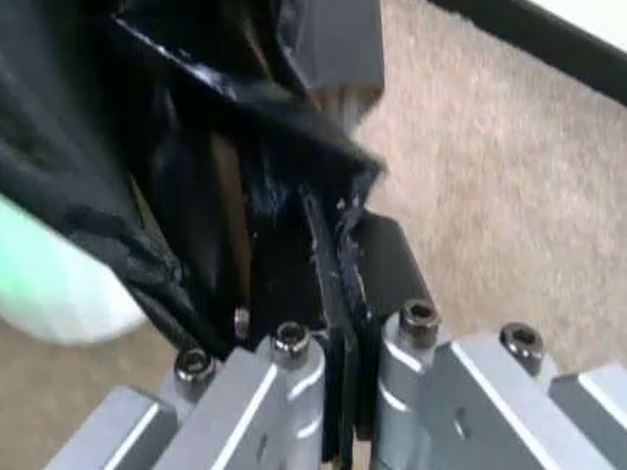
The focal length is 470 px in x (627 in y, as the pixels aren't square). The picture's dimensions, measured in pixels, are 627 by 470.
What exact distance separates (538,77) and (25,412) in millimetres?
658

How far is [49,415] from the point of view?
346 millimetres

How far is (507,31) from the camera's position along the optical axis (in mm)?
646

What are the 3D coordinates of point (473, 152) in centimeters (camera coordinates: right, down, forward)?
(18.6, -7.4, 57.7)

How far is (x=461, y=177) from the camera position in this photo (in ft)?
1.837

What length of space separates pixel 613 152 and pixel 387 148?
330 mm

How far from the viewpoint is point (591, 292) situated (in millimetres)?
568

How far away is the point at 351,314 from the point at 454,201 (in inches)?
18.45

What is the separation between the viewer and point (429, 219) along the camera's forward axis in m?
0.527

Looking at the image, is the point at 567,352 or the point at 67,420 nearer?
the point at 67,420

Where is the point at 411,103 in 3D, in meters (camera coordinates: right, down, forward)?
(0.113, -0.117, 0.568)

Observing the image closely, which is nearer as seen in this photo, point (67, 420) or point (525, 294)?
point (67, 420)

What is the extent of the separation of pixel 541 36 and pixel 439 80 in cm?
16.2

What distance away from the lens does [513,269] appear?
543 mm

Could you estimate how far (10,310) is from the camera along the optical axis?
31.6 cm

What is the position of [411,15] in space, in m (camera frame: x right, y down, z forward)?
(0.124, -0.213, 0.615)

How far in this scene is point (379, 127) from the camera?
0.541 m

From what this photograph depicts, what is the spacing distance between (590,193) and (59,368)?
24.17 inches

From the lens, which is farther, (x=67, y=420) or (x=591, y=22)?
(x=591, y=22)

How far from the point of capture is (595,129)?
0.657m

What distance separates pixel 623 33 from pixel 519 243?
266 mm
